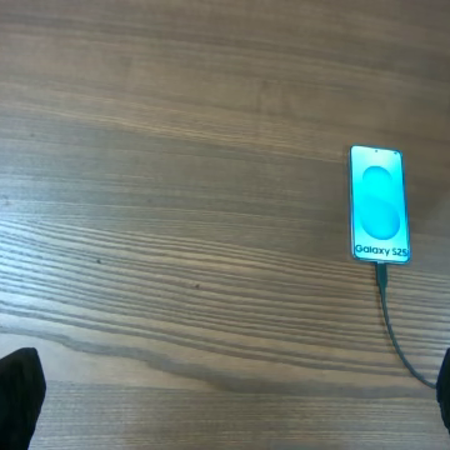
Query: Lateral offset, tool tip to the phone?
A: right: 0.163 meters
B: left: 0.163 meters
Result: A
Query: how far ahead along the gripper direction is the phone
A: 0.365 meters
B: 0.726 meters
Result: A
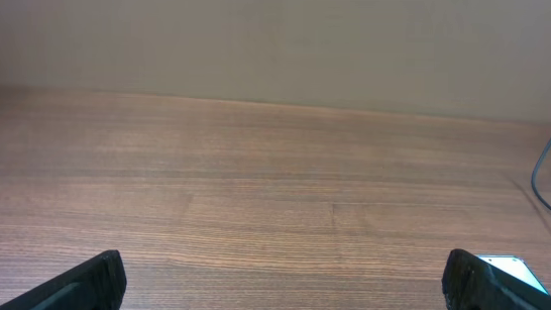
Query: Lateral offset, tool tip to the phone?
A: right: 0.229 meters
B: left: 0.229 meters
Result: A
Query: how far ahead along the gripper direction is the phone
A: 0.751 meters
B: 0.366 meters
C: 1.542 meters
D: 0.178 meters
Result: D
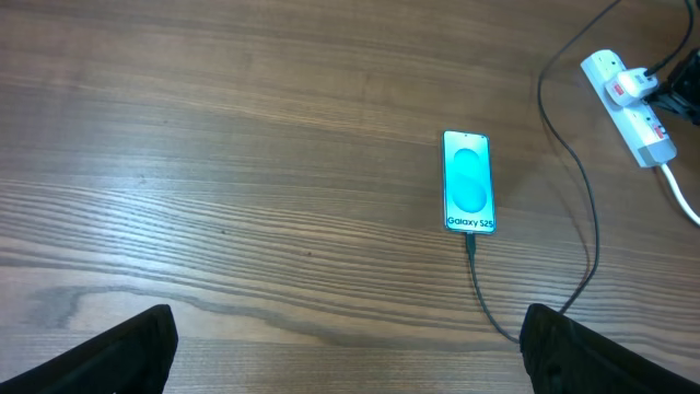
Query: Lateral offset, tool tip to the phone?
A: left: 0.161 meters
B: right: 0.161 meters
Result: B
Query: how far ahead along the gripper direction is the phone
A: 0.232 meters
B: 0.352 meters
Result: B
